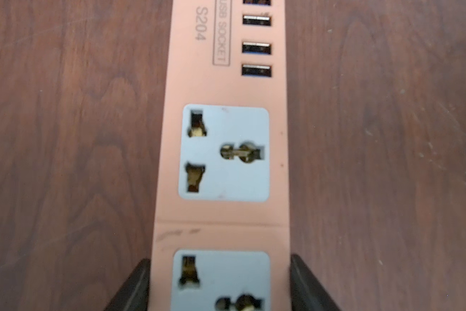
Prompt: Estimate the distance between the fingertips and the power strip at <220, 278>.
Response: Roughly 9 mm

